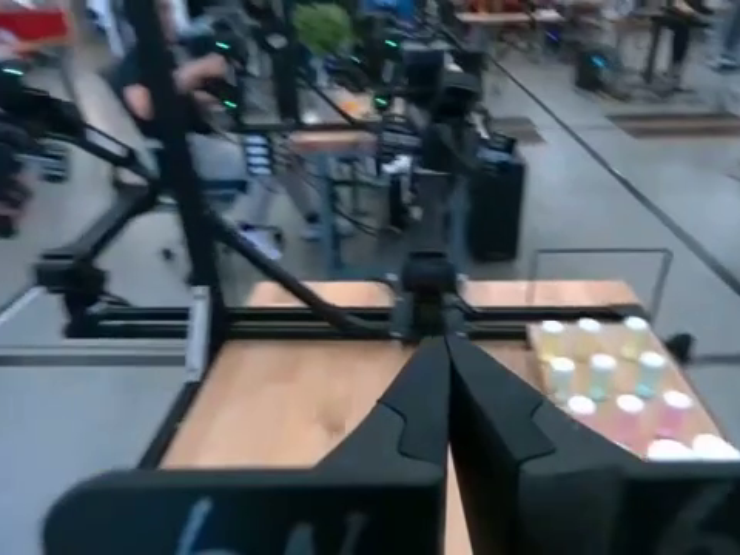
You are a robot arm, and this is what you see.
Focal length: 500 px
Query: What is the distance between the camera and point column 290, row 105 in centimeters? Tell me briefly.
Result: Roughly 215 centimetres from the viewpoint.
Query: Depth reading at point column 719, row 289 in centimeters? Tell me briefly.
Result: Estimated at 241 centimetres.
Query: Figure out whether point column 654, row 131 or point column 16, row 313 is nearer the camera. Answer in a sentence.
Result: The nearer one is point column 16, row 313.
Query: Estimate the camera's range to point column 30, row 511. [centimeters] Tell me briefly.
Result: Maybe 158 centimetres.
